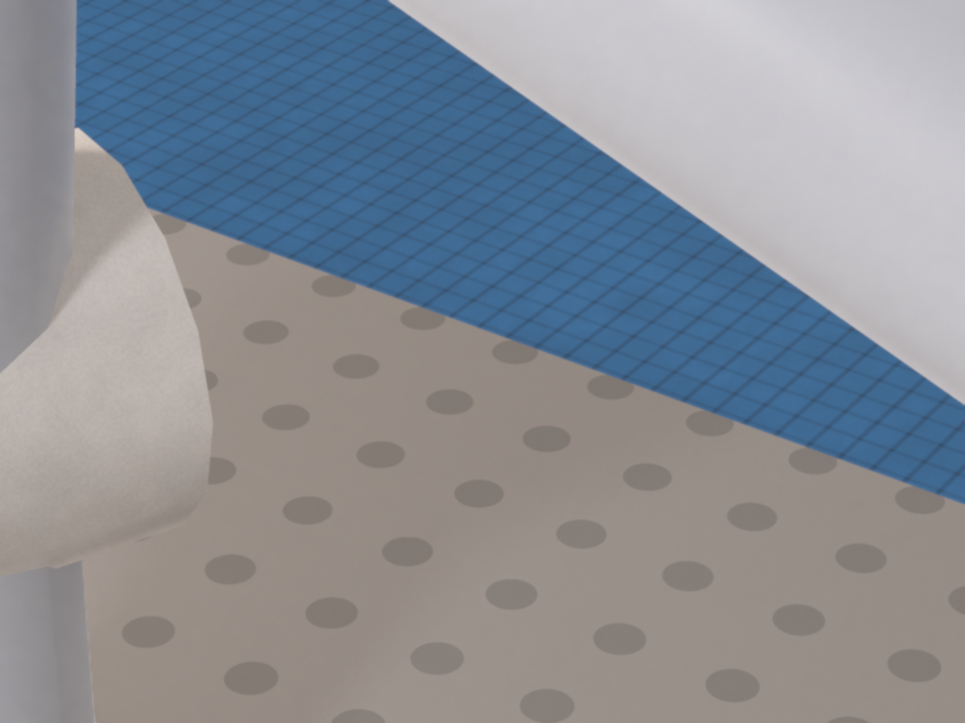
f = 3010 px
Weighing the spot at pixel (214, 434) against the spot at pixel (452, 71) for camera distance, the nearer is the spot at pixel (214, 434).
Relative to the camera, the spot at pixel (61, 8) sits at a depth of 62.9 cm.
From the camera's viewpoint, the farther of the spot at pixel (7, 437) and the spot at pixel (100, 673) is the spot at pixel (100, 673).
Between the spot at pixel (18, 64) and the spot at pixel (823, 66), the greater distance from the camera belongs to the spot at pixel (18, 64).
The vector from the spot at pixel (214, 434) to the spot at pixel (100, 673) has a length of 13.4 cm.
Between the spot at pixel (7, 437) and the spot at pixel (823, 66), the distance is 24.8 cm.
